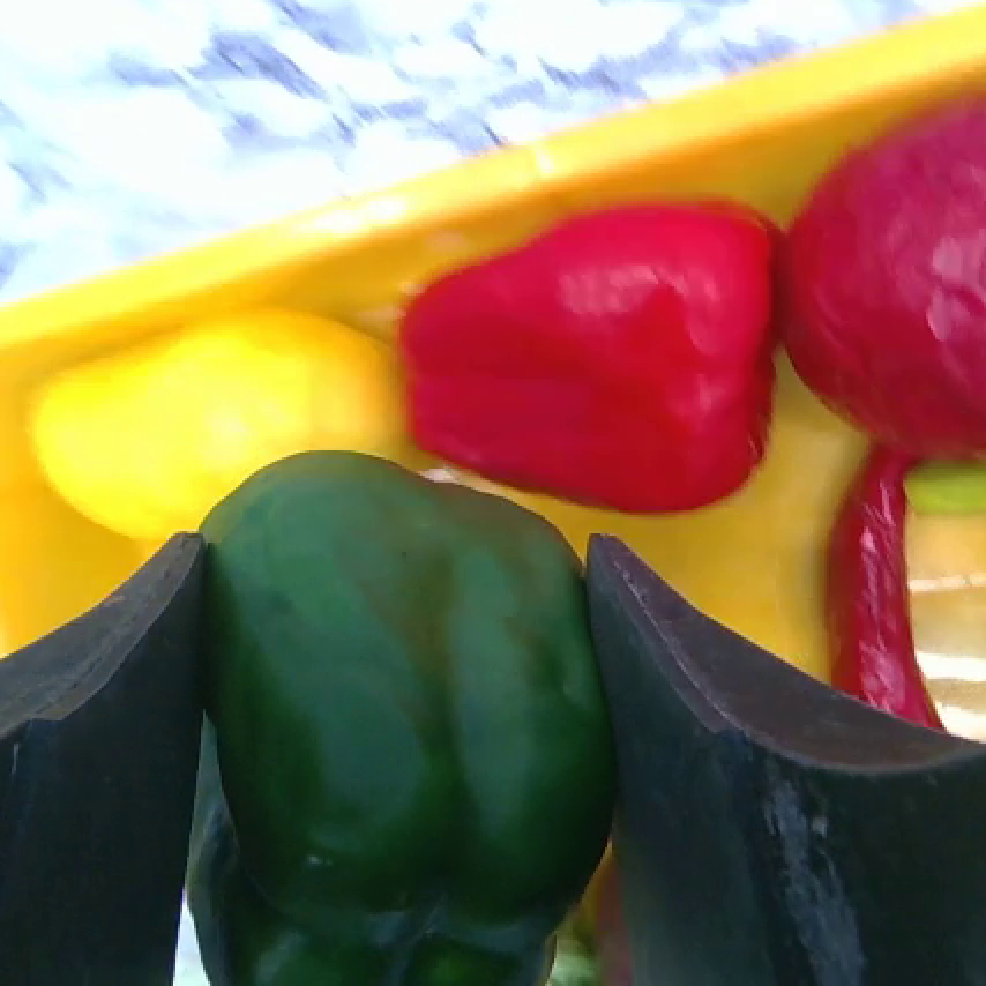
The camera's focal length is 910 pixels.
A grasp on the red pepper @ (589, 368) requires a jaw opening of about 8.2 centimeters.
The camera sees the red pepper @ (589, 368) at a depth of 18.5 centimeters.
